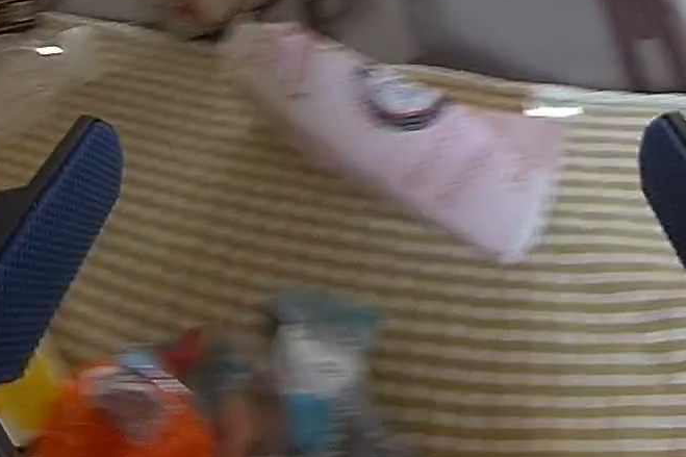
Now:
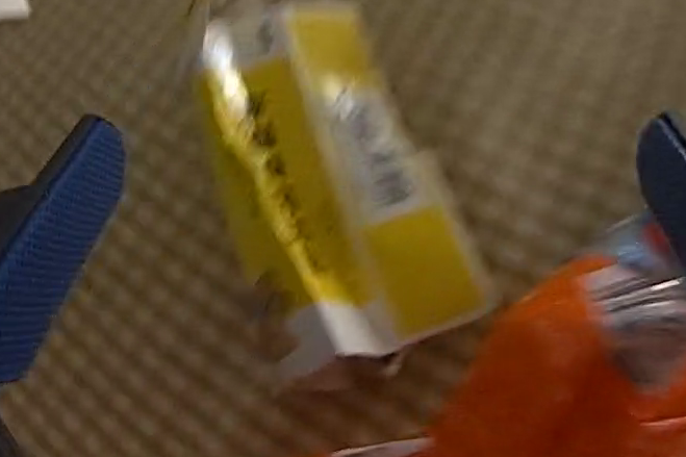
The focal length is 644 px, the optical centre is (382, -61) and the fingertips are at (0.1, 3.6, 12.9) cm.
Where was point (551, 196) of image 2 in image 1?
[127, 341]
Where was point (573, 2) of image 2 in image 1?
[145, 196]
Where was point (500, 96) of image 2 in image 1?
[90, 272]
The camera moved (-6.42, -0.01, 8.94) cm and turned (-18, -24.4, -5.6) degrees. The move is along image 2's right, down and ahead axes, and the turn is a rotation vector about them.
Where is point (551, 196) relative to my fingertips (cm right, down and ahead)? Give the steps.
In image 1: (127, 341)
Lens distortion: too large to triangulate
Depth ≈ 18.7 cm
Right of the camera ≈ 5.3 cm
Down from the camera ≈ 8.1 cm
Offset = (right, down, depth) - fingertips = (5.3, 8.1, 18.7) - (0.1, 3.6, 12.9) = (5.2, 4.5, 5.8) cm
Between the fingers? no
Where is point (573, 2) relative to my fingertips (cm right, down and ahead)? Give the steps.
In image 1: (145, 196)
Lens distortion: too large to triangulate
Depth ≈ 23.5 cm
Right of the camera ≈ 7.2 cm
Down from the camera ≈ 2.4 cm
Offset = (right, down, depth) - fingertips = (7.2, 2.4, 23.5) - (0.1, 3.6, 12.9) = (7.1, -1.2, 10.6) cm
Between the fingers? no
